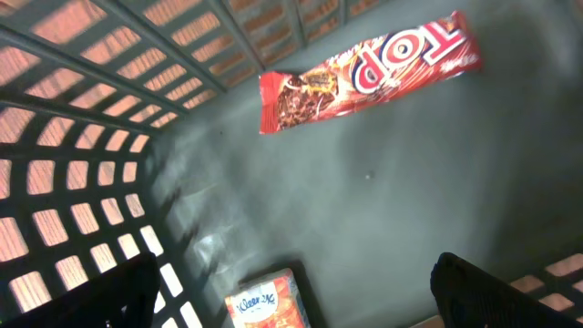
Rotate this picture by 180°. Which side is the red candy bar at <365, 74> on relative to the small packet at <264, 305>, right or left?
left
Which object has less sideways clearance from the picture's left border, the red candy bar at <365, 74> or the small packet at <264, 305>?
the small packet
